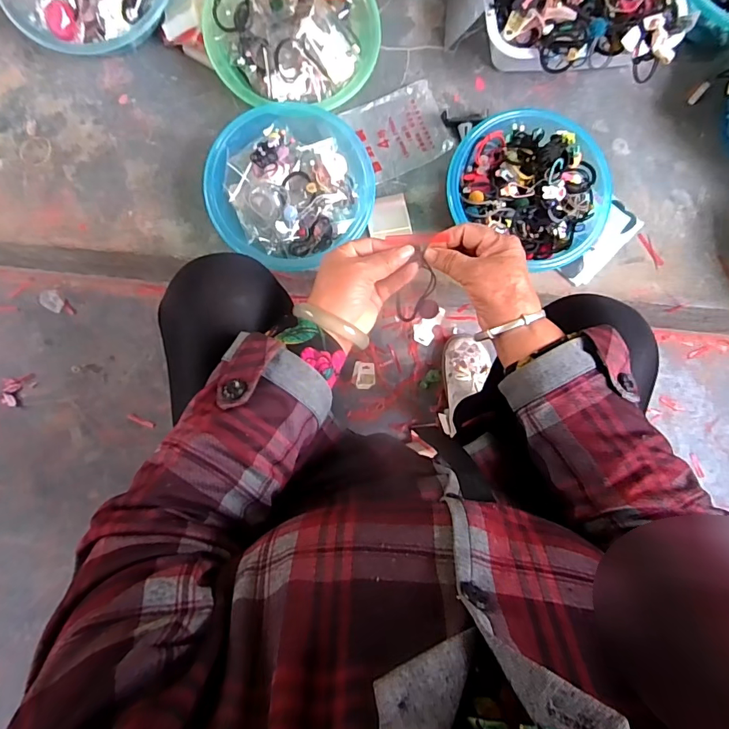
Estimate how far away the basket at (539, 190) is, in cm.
65.8
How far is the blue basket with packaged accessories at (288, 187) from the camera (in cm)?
64.0
